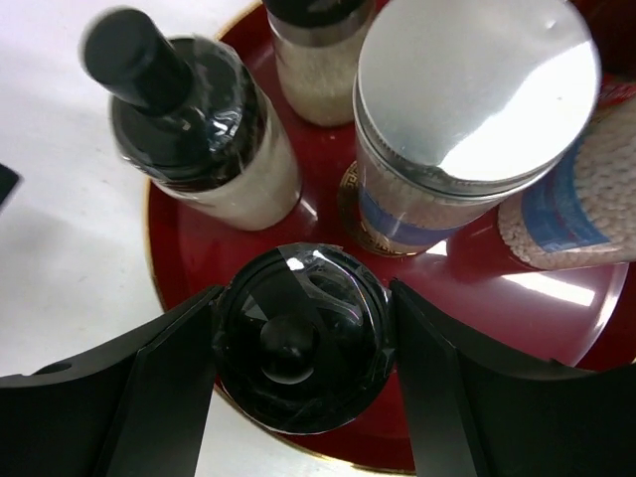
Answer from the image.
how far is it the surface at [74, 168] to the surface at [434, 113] roughly 0.272 meters
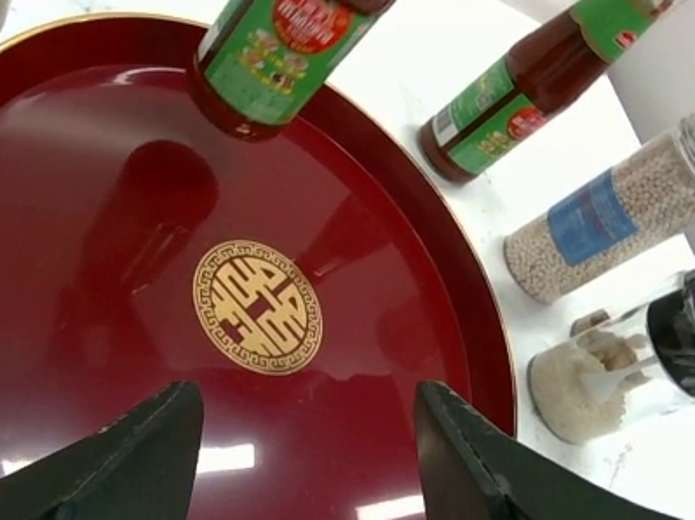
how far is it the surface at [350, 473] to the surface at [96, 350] roughly 0.126 meters
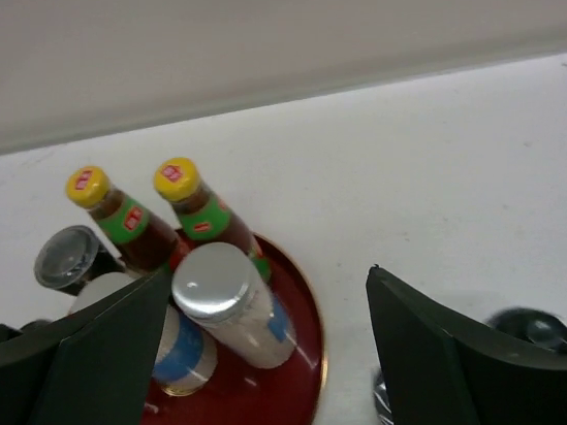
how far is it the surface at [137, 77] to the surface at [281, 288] roughly 0.402 meters
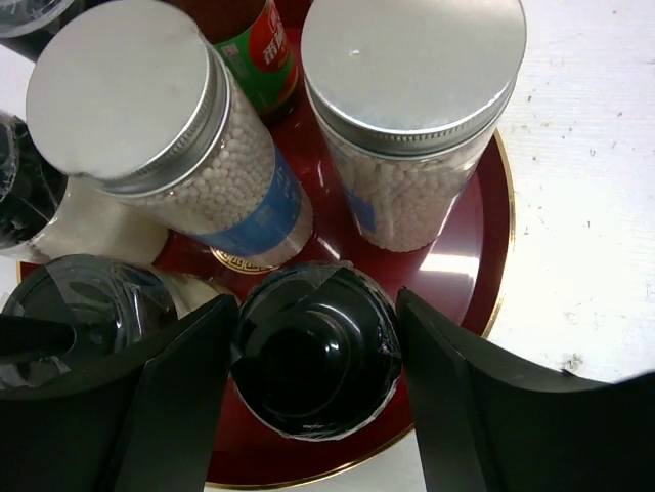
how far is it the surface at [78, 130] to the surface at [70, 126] roughly 0.003 meters
